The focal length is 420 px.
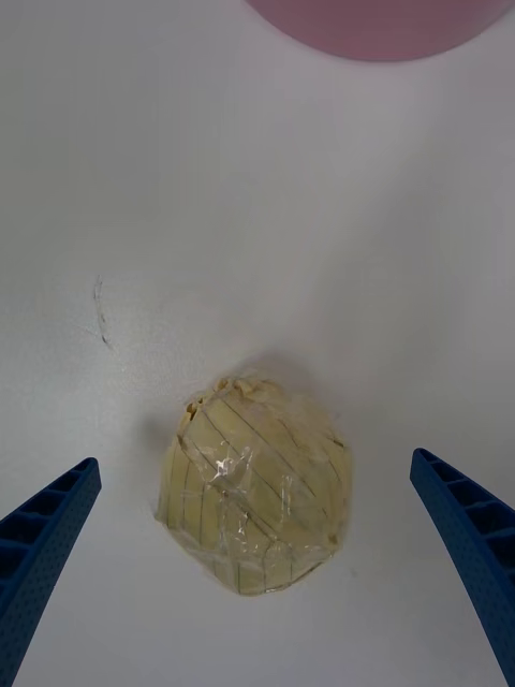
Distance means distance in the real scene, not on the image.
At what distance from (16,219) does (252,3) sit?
0.414 feet

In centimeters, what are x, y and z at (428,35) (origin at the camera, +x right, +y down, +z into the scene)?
(6.7, -11.9, 16.0)

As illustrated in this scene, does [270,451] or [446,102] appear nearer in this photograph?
[270,451]

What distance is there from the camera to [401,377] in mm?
176

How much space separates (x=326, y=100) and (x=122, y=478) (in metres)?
0.175

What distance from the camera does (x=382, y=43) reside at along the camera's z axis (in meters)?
0.160

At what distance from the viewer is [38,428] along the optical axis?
0.561ft

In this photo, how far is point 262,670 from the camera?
179 millimetres

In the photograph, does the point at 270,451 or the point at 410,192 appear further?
the point at 410,192

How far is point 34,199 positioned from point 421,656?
0.252 meters

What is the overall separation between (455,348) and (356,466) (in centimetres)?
6.5

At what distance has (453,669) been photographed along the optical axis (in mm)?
182

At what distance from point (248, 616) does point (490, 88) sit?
24.3 cm

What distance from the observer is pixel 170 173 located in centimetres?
16.8

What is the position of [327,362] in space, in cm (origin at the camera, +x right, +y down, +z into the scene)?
(3.1, 0.6, 17.4)

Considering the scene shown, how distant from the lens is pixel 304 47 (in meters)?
0.168

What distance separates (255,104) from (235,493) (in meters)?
0.148

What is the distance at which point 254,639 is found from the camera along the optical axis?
0.178 m

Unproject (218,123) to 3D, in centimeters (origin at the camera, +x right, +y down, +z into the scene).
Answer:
(-1.4, -8.9, 16.8)

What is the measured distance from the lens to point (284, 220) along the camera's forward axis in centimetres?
17.1
